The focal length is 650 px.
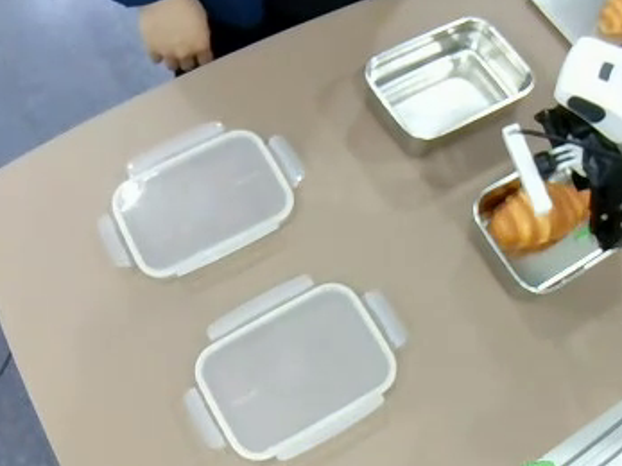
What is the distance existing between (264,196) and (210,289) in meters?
0.119

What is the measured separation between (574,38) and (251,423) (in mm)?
664

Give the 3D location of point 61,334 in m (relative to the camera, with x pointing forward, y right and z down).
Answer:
(0.658, -0.268, 0.104)

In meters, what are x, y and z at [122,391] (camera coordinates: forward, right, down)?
(0.635, -0.194, 0.159)

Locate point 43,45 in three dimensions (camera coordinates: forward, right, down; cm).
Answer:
(193.4, -85.9, -62.0)

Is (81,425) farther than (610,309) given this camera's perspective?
No

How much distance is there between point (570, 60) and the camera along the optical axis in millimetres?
483

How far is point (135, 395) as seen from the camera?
2.080 ft

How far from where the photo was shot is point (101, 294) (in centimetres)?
67.6

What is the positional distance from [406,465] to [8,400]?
4.102ft

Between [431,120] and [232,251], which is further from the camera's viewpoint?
[431,120]

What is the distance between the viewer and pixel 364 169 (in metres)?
0.740

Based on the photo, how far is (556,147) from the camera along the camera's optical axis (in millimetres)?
505

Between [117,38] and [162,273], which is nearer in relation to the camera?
[162,273]

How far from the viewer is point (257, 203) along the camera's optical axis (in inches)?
28.12

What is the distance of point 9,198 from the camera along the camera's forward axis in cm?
72.3

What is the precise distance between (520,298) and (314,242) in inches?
9.18

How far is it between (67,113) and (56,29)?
357mm

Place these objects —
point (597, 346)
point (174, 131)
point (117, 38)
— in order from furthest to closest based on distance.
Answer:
point (117, 38) → point (174, 131) → point (597, 346)

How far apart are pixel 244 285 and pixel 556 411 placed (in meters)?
0.357

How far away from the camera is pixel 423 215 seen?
718 mm

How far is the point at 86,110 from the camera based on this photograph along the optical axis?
1.836 metres

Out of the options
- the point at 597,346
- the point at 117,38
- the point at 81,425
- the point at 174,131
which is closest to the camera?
the point at 81,425
